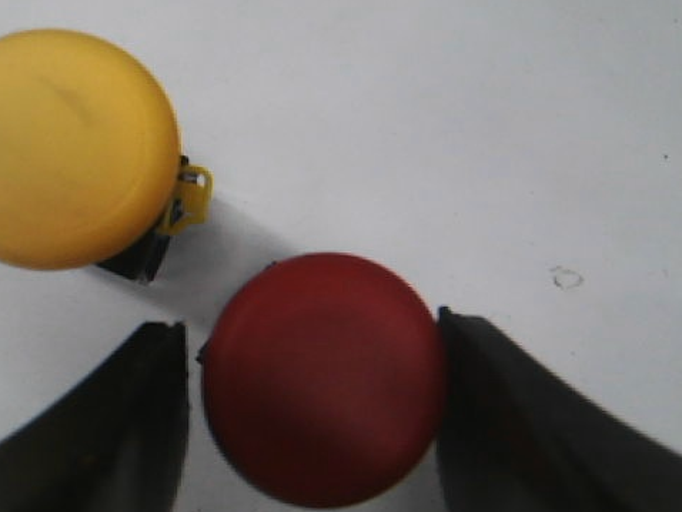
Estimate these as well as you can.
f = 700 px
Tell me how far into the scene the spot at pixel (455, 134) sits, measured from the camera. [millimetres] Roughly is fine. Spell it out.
One hundred ninety-seven millimetres
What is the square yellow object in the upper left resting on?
The yellow object is round rather than square, and it is over a pale white or grey surface.
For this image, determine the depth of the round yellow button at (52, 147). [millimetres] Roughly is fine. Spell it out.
One hundred three millimetres
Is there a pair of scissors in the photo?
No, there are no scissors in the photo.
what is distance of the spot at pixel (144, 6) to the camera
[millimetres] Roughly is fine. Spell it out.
One hundred eighty-two millimetres
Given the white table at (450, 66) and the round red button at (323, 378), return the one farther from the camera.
The white table
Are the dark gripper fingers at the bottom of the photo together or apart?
Apart
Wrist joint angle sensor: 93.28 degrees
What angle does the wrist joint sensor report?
The wrist joint sensor reports 93.28 degrees.
